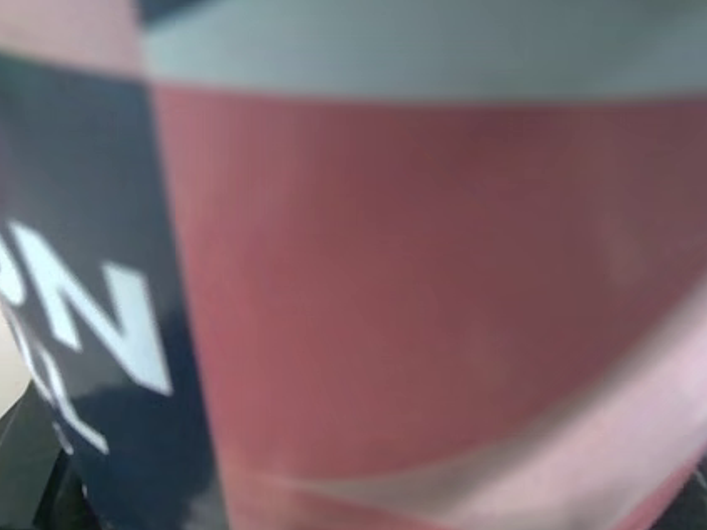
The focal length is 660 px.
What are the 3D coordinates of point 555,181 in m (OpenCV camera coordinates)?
(0.013, -0.005, 0.044)

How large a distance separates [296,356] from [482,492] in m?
0.022

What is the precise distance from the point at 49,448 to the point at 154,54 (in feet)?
0.143

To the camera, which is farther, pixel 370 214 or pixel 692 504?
pixel 692 504

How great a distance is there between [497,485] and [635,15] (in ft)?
0.126

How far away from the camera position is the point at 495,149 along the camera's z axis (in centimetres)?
4.3

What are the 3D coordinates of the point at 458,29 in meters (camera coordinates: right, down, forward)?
(0.006, -0.014, 0.039)

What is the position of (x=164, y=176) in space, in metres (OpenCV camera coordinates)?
(-0.013, -0.006, 0.043)

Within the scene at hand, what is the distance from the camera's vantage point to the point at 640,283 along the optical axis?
0.049m

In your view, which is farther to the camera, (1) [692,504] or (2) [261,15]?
(1) [692,504]

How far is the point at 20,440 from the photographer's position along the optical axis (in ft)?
0.210

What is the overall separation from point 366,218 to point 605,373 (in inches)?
0.95

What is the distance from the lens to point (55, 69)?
4.1cm

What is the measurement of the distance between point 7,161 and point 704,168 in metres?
0.048

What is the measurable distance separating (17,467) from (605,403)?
0.179 feet

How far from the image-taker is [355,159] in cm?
4.2

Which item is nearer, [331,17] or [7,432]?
[331,17]

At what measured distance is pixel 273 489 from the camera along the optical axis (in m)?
0.058

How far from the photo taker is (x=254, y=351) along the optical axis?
1.94 inches

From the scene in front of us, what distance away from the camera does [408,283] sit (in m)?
0.046

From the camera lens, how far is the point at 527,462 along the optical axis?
0.188ft
